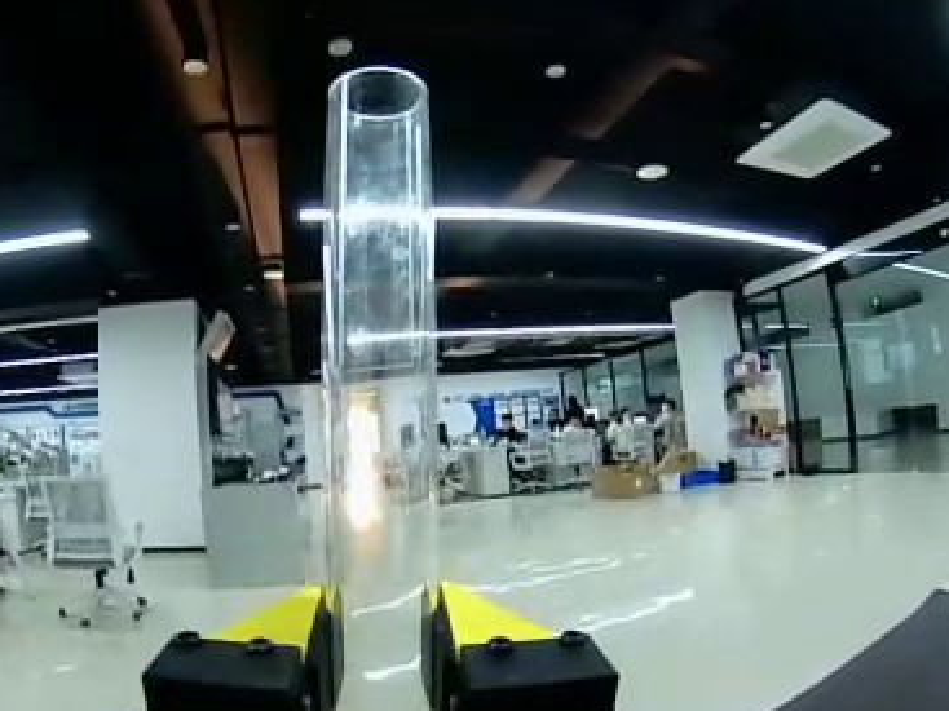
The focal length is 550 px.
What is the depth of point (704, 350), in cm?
559.2
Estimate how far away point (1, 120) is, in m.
2.24
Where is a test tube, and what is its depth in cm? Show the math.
Pixel: (381, 231)
Edges: (329, 510), (435, 510)
Apparent size = 435 - 329 = 106 px
True size ≈ 1.9 cm
Distance = focal length × true size / apparent size = 550 × 1.9 / 106 = 9.9 cm
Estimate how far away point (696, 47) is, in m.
2.37
